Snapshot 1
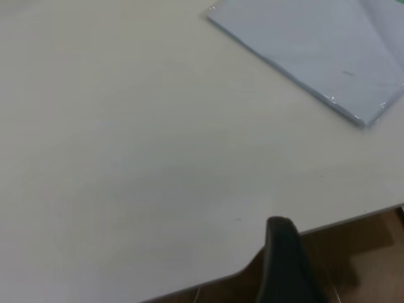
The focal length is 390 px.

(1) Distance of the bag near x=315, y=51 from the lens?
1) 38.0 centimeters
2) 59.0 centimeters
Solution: 2
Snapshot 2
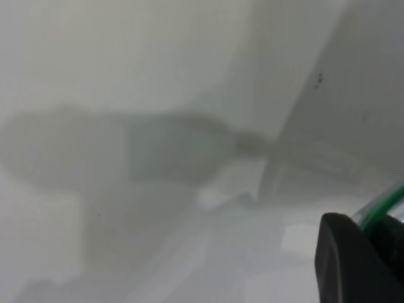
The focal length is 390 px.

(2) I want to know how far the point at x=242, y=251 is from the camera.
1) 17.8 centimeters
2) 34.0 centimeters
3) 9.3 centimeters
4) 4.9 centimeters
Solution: 1
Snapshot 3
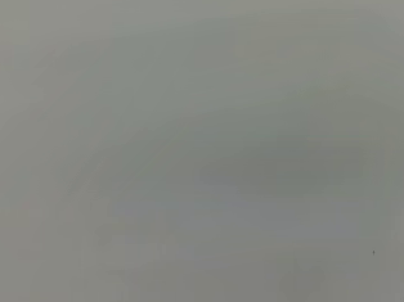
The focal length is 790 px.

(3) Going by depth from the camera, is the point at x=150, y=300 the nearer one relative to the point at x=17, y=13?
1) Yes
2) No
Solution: 1
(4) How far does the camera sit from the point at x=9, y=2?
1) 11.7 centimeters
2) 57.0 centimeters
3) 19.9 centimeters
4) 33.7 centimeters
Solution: 2
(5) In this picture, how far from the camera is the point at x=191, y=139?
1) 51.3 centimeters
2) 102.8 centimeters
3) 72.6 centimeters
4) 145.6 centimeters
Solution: 1
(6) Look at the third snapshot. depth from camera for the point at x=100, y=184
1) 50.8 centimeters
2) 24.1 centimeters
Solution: 1
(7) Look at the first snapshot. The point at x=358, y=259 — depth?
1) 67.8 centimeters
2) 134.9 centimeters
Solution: 2
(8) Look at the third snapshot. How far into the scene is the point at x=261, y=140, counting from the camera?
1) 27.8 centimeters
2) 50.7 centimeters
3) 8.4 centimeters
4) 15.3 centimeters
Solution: 2
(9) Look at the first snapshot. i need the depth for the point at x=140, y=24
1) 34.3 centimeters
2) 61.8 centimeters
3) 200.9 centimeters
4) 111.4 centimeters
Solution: 2
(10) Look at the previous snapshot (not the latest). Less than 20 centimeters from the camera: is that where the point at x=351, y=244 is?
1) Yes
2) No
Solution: 1
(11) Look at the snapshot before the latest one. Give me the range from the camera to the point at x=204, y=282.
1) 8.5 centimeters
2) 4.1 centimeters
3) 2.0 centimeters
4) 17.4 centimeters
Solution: 4
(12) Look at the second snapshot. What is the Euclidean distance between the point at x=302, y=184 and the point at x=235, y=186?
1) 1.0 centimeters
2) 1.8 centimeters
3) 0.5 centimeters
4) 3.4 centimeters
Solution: 4
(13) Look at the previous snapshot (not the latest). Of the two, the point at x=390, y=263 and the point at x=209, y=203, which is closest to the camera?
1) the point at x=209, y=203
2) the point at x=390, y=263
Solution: 2
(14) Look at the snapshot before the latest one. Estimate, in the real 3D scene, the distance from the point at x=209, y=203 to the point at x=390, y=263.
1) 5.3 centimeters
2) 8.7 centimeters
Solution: 2
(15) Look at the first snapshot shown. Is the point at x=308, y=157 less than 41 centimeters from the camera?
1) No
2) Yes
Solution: 1
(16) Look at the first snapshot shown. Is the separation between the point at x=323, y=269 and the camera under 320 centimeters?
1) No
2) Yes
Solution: 2
